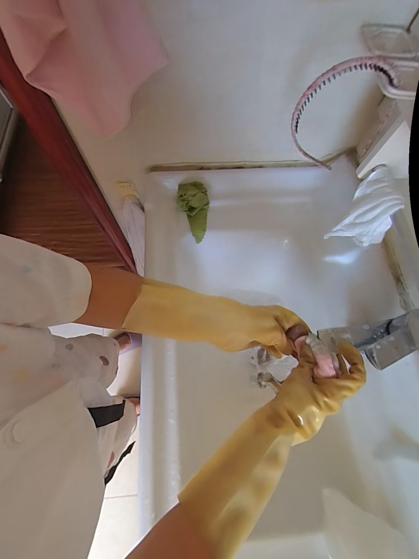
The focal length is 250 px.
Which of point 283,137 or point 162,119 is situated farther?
point 283,137

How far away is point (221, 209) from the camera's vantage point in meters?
0.58

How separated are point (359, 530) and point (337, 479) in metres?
0.06

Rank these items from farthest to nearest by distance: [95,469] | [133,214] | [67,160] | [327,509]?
[133,214] → [67,160] → [327,509] → [95,469]

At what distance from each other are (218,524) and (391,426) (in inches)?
13.20

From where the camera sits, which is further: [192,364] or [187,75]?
[192,364]

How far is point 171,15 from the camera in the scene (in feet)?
1.10

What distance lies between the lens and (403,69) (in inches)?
12.21

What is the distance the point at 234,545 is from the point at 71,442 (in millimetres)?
198

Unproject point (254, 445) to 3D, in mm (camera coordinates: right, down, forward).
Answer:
(55, 203, 304)

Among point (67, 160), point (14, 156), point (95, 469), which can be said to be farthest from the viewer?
point (14, 156)

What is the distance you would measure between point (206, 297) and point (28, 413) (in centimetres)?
21.5

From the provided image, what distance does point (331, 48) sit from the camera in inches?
14.92

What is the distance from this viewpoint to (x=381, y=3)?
0.34 meters

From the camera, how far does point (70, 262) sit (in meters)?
0.27

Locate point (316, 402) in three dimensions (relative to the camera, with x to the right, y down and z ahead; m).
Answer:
(0.138, 0.159, 0.321)

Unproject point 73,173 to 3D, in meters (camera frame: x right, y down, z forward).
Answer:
(-0.293, -0.228, 0.537)

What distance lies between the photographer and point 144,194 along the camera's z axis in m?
0.58

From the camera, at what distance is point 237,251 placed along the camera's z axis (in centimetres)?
58.5

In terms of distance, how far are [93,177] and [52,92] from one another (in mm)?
183

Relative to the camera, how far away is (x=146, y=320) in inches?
12.07

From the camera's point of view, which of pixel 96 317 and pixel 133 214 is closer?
pixel 96 317

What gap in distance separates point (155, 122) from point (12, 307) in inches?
15.88
